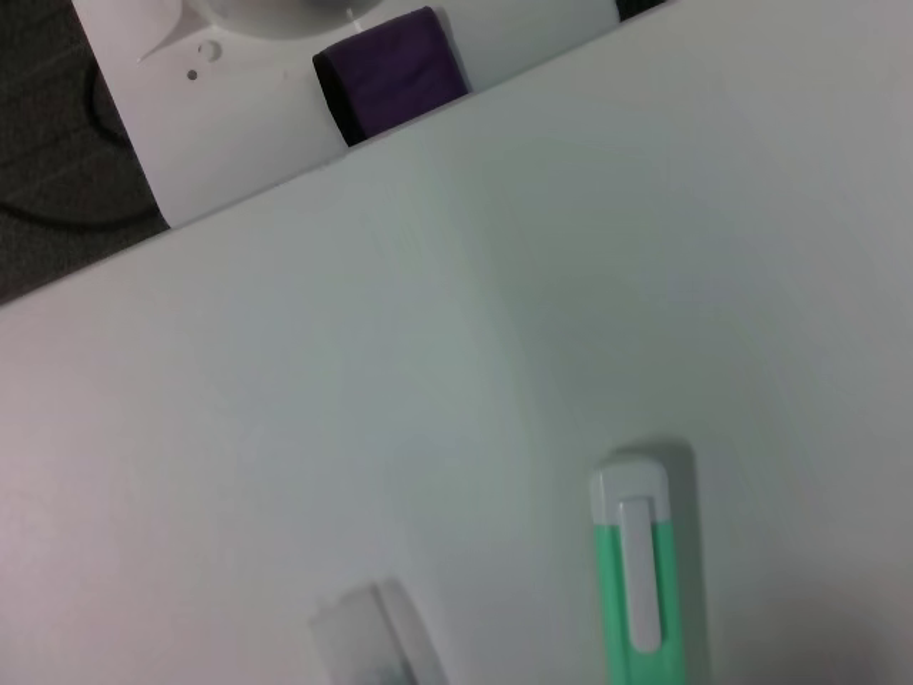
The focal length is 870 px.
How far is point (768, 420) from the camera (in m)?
0.189
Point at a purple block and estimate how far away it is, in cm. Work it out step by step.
Pixel: (393, 72)
Edge pixels: (327, 101), (451, 48)
Size in pixels = √((451 - 327)² + (101 - 48)²) = 135 px
Actual size ≈ 11.1 cm
Depth = focal length · actual size / size in pixels = 870 · 11.1 / 135 = 71.5 cm
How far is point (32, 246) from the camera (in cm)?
110.4
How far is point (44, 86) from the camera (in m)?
1.112
